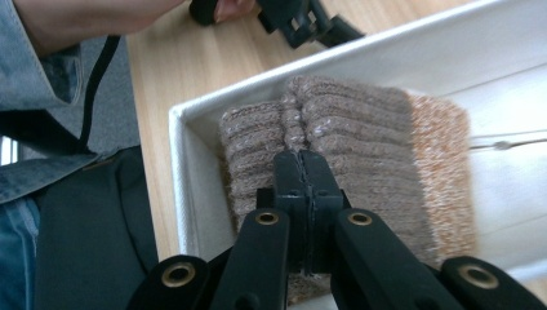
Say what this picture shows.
It shows a black gripper over a folded brown knit item inside a white box on a light wooden table.
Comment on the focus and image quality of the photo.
The image is somewhat soft and grainy, but the main items are still easy to make out.
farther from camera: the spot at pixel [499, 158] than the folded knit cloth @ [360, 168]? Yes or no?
Yes
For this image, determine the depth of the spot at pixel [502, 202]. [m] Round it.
It's roughly 0.18 m from the lens.
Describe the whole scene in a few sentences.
A black gripper with brass-coloured ringed holes reaches over a white, open box that holds a folded, ribbed knit item in greyish brown with a lighter tan and white section. The box sits on a light wood surface. At the upper left, a person's hand is near another black device, and denim clothing is visible along the left side.
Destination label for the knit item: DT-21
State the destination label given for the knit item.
The destination label for the knit item is DT-21.
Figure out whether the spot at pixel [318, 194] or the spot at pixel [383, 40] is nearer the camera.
The closer one is the spot at pixel [318, 194].
